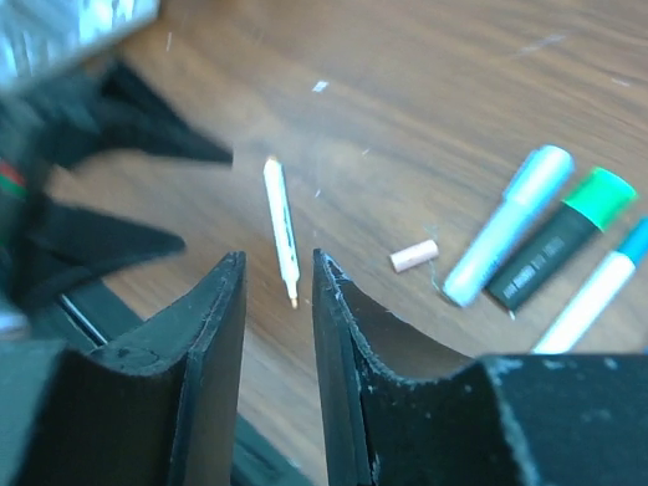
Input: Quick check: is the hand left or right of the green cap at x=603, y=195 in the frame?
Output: left
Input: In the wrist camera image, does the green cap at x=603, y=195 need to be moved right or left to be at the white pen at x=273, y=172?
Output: left
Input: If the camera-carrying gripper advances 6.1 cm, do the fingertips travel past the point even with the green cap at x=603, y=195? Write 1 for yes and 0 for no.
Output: 0
